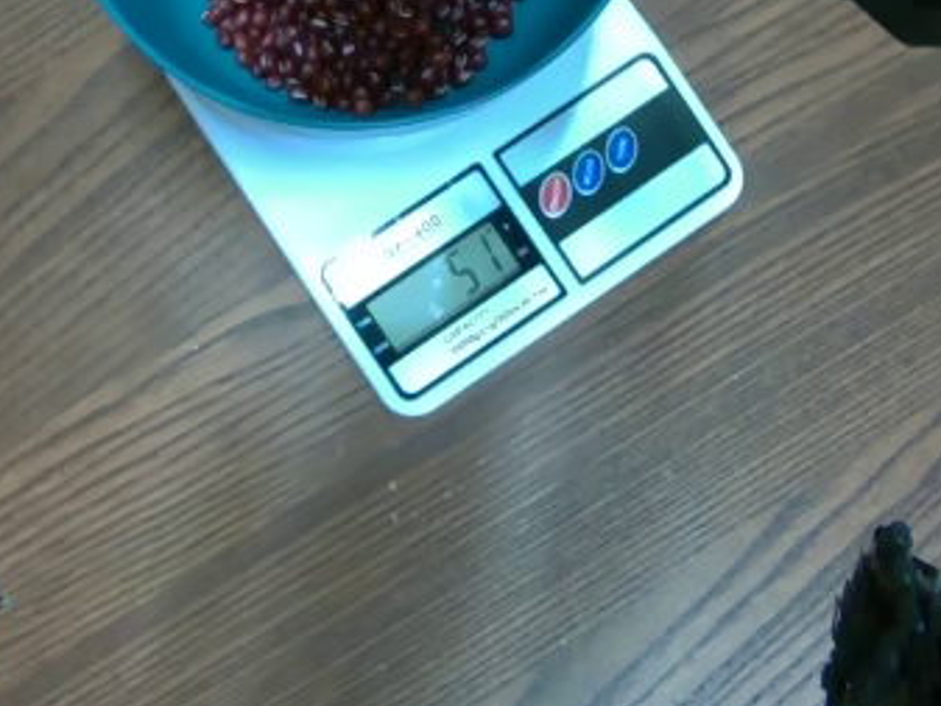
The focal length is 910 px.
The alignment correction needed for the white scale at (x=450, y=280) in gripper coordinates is 1cm to the right and 7cm down.
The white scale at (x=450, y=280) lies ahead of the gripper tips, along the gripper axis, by 21cm.
